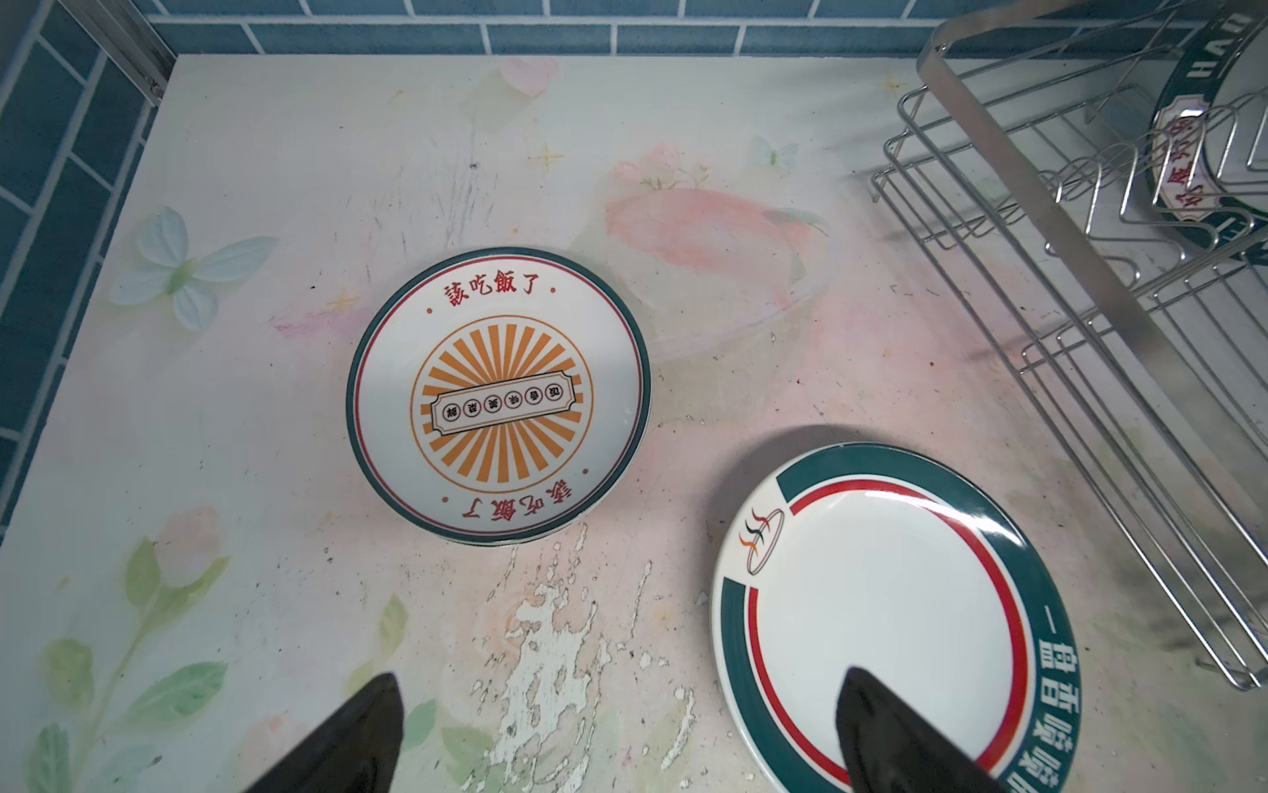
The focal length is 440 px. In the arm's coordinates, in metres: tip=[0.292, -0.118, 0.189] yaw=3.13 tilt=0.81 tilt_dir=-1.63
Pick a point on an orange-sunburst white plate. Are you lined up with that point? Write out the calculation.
Orange-sunburst white plate: pixel (499, 381)
Spot straight below the gripper: (595, 635)
Gap right in the image ≈ -0.064 m
Gap up in the image ≈ 0.140 m
Image right, in the arm's axes = (cos(yaw), sin(yaw)) = (cos(3.13), sin(3.13)) = (-1.000, 0.012)
Image up, in the arm's axes = (-sin(yaw), cos(yaw)) = (-0.012, -1.000)
Move = gap right * image right + gap up * image up = -0.064 * (-1.000, 0.012) + 0.140 * (-0.012, -1.000) = (0.062, -0.141) m
New position = tip + move = (0.292, -0.118) + (0.062, -0.141) = (0.354, -0.259) m
Length of the move = sqrt(0.062^2 + (-0.141)^2) = 0.154 m
Lined up (within 0.02 m)? 0.154 >= 0.02, so no
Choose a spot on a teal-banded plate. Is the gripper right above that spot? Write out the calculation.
Teal-banded plate: pixel (878, 568)
Spot straight below the gripper: (595, 635)
Gap right in the image ≈ 0.179 m
Gap up in the image ≈ 0.035 m
Image right, in the arm's axes = (cos(yaw), sin(yaw)) = (cos(3.13), sin(3.13)) = (-1.000, 0.012)
Image up, in the arm's axes = (-sin(yaw), cos(yaw)) = (-0.012, -1.000)
Move = gap right * image right + gap up * image up = 0.179 * (-1.000, 0.012) + 0.035 * (-0.012, -1.000) = (-0.179, -0.033) m
New position = tip + move = (0.292, -0.118) + (-0.179, -0.033) = (0.113, -0.151) m
Length of the move = sqrt((-0.179)^2 + (-0.033)^2) = 0.182 m
Lined up (within 0.02 m)? 0.182 >= 0.02, so no
